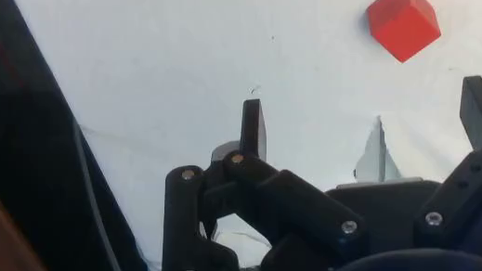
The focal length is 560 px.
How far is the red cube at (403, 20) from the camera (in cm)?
58.7
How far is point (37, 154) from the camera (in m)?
1.46
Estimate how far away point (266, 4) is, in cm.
58.1
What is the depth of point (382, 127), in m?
0.70
